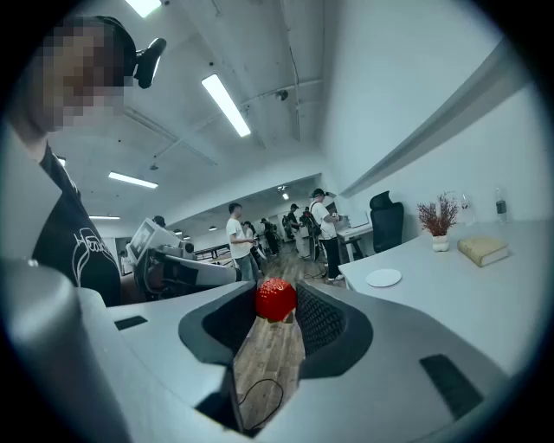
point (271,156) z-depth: 3.14 meters.
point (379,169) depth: 1.32 meters.
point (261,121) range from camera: 2.27 meters.
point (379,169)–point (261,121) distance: 2.28 meters.
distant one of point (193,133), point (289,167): Point (289,167).
